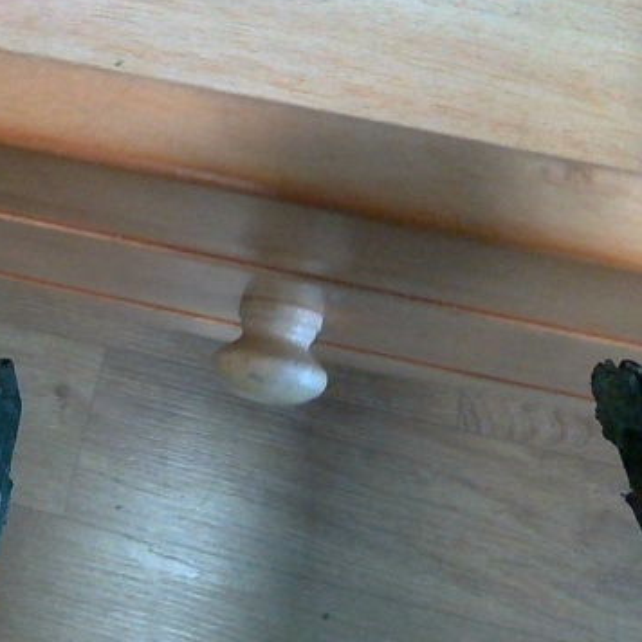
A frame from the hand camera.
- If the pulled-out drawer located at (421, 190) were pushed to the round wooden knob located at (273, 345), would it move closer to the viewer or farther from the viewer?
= farther
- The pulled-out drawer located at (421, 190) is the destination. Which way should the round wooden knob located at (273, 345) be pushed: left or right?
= right
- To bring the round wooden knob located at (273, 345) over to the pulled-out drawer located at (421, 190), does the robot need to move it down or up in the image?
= up
